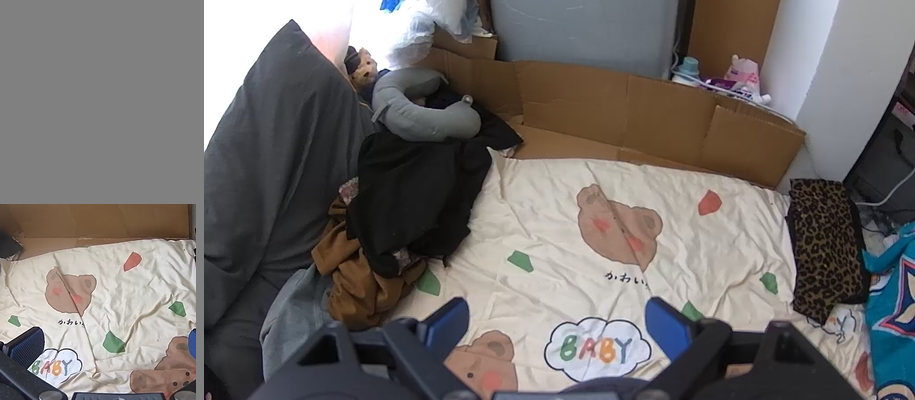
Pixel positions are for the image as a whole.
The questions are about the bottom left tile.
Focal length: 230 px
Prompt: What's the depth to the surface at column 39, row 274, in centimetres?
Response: About 83.4 centimetres

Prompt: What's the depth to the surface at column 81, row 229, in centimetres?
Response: About 87.3 centimetres

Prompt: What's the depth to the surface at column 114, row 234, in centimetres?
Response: About 84.1 centimetres

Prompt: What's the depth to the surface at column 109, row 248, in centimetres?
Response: About 81.8 centimetres

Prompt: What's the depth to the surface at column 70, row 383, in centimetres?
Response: About 59.1 centimetres

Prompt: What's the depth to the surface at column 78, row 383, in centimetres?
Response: About 58.8 centimetres

